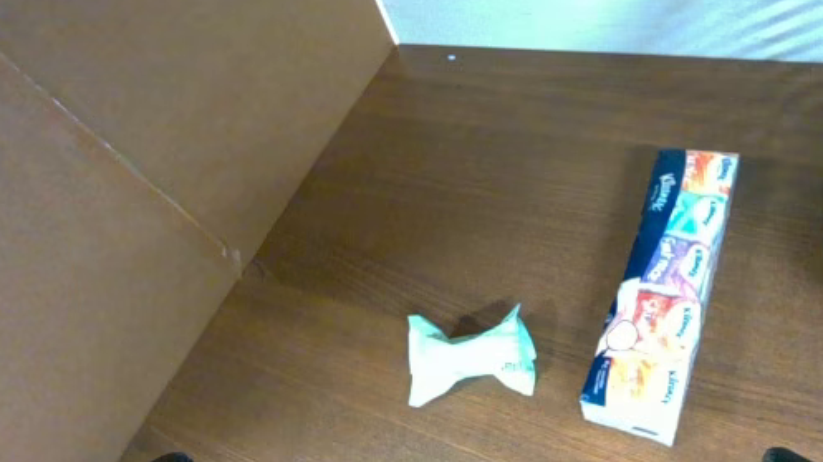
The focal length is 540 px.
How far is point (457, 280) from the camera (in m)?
0.567
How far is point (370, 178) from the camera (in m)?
0.684
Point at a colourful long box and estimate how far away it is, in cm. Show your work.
Location: (633, 394)
Edge pixels: (623, 280), (708, 301)
Apparent span = √((708 - 623)² + (301 - 280)²) = 88 px
Real span ≈ 6.9 cm
Depth = focal length · real span / apparent span = 540 · 6.9 / 88 = 42.3 cm
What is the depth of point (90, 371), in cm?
51.9
